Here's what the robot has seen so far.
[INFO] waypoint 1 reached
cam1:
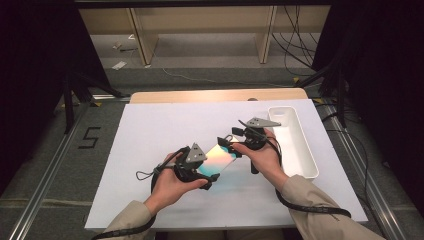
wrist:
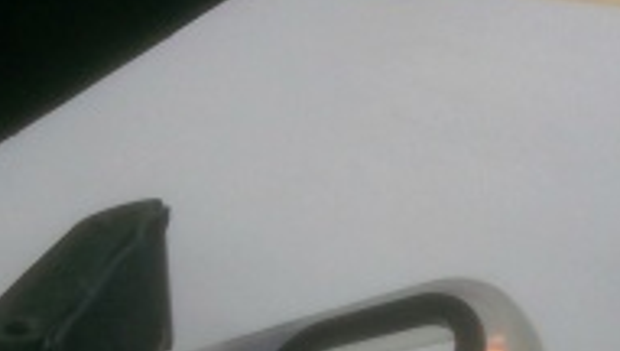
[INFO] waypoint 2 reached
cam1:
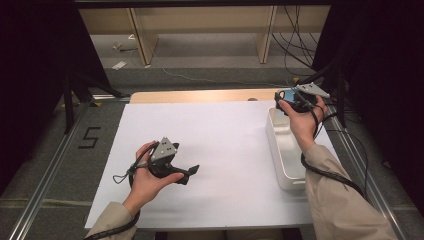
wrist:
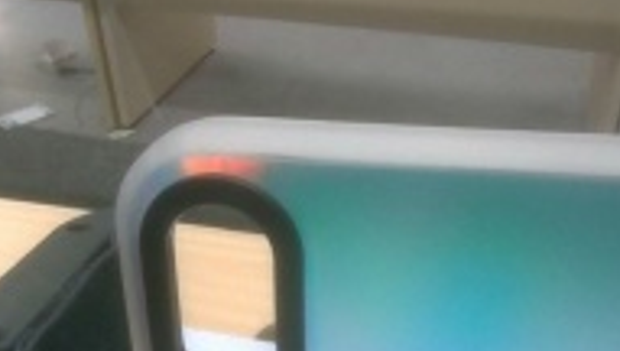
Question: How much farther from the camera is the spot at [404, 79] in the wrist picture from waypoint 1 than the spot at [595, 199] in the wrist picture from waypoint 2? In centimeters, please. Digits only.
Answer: 30.5

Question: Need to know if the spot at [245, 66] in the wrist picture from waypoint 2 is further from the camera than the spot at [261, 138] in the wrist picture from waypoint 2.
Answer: yep

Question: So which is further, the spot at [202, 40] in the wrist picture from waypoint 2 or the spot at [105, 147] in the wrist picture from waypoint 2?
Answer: spot at [202, 40] in the wrist picture from waypoint 2

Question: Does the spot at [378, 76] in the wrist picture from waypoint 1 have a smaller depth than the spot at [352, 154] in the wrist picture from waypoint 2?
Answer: nope

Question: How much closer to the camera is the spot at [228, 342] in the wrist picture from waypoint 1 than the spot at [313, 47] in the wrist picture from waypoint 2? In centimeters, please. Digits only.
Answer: 197.6

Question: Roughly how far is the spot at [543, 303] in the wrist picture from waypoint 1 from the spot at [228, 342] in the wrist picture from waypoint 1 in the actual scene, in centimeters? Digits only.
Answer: 11.5

